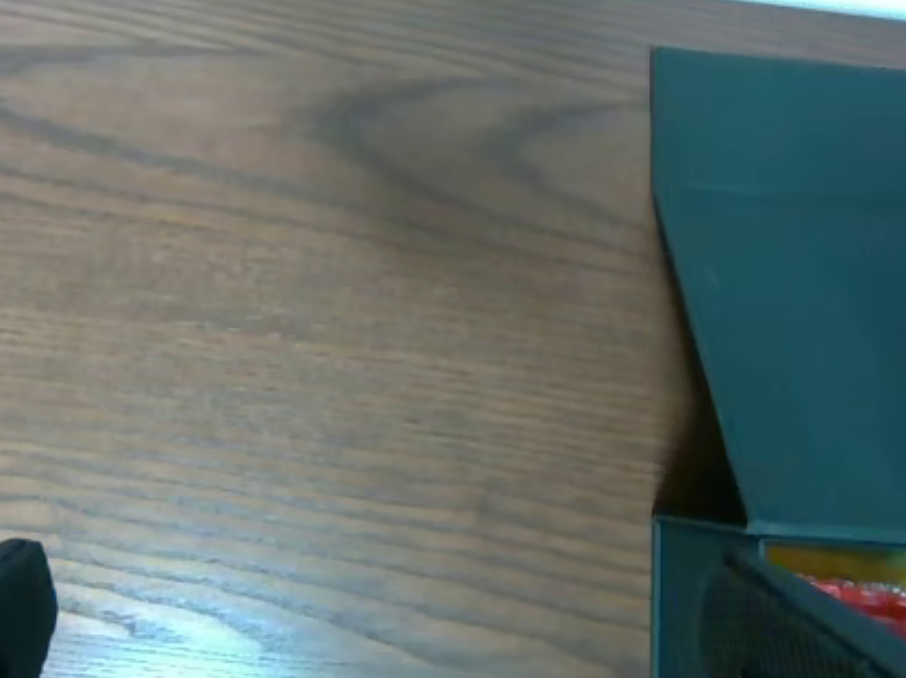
Is the lid located at (870, 268) left or right of the robot hand? Format: JSON Answer: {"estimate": "right"}
